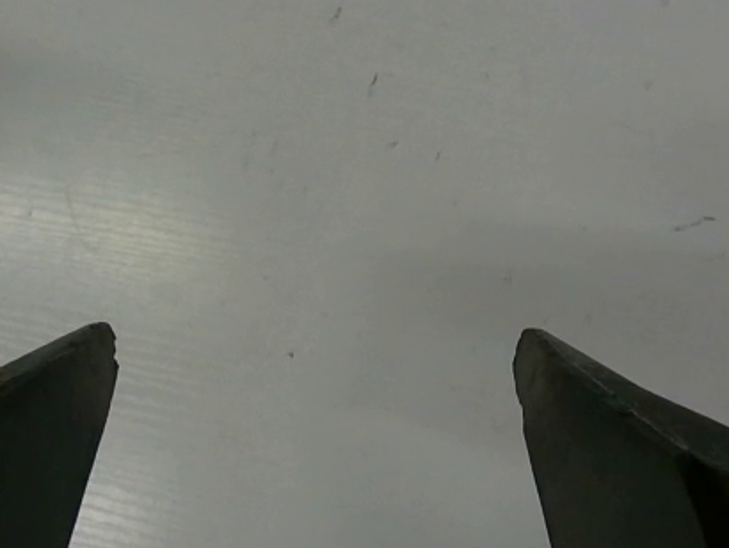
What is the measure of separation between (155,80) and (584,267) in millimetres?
200

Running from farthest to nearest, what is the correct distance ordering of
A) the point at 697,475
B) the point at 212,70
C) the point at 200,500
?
the point at 212,70
the point at 200,500
the point at 697,475

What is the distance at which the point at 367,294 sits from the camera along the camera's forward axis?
0.29m

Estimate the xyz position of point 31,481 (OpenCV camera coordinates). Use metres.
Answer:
(-0.053, 0.033, 0.109)

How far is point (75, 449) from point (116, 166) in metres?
0.19

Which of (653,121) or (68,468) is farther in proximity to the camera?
(653,121)

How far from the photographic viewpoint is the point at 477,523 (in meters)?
0.28

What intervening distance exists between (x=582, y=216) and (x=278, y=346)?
138 mm

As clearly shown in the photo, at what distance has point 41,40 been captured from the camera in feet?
0.99

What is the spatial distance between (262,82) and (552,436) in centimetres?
22.2

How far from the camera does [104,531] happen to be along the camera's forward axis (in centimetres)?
27.7

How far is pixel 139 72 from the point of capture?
30.0 cm

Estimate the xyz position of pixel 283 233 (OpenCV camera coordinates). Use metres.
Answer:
(-0.034, -0.017, 0.293)

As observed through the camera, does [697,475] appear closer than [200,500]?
Yes

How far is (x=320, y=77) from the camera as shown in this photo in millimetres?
301

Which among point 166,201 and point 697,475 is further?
point 166,201

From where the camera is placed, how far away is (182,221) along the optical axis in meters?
0.29

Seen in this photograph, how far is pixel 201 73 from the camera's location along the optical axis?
301 millimetres

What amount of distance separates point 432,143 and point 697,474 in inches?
9.29

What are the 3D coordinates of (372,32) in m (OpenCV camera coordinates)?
(0.003, -0.106, 0.304)

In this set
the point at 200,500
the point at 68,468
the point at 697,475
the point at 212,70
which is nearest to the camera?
the point at 697,475

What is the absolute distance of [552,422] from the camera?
0.12 metres

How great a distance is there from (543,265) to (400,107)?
9.0cm
